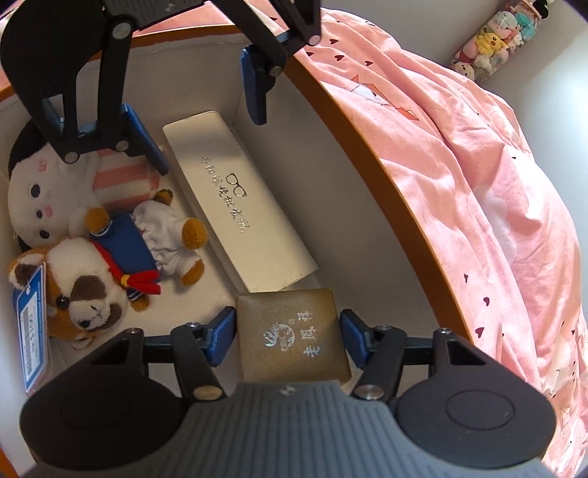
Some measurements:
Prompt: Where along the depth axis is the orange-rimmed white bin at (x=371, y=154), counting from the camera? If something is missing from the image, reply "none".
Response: 0.125 m

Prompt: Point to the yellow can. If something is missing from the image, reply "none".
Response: none

